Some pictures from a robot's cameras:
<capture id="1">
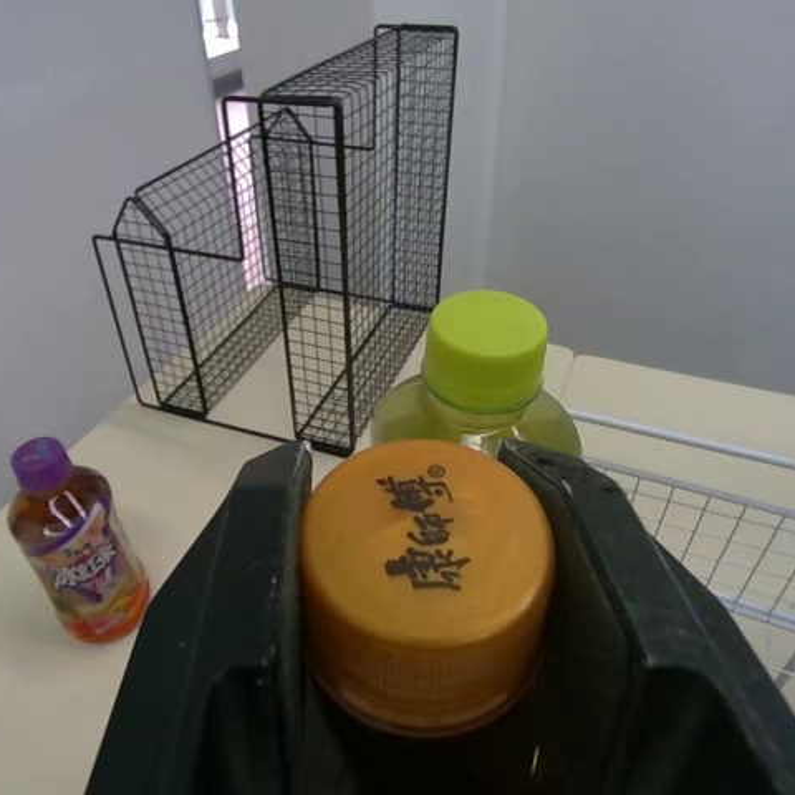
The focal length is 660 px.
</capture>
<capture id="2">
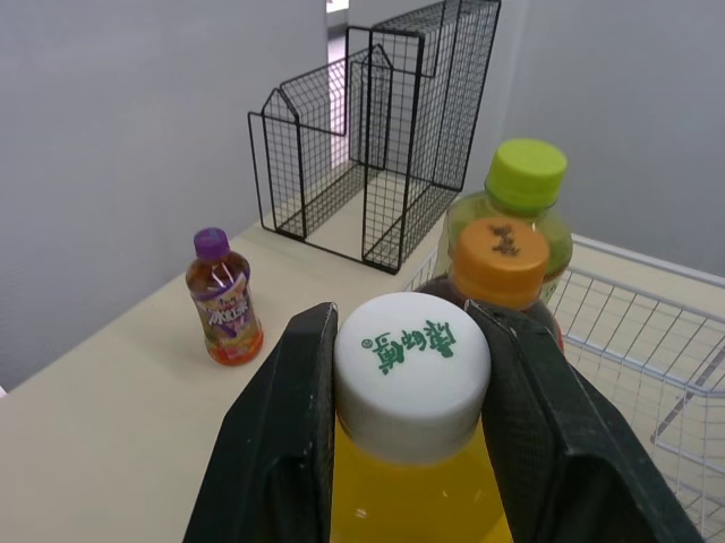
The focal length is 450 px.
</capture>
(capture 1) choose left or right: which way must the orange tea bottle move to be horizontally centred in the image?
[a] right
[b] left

[a] right

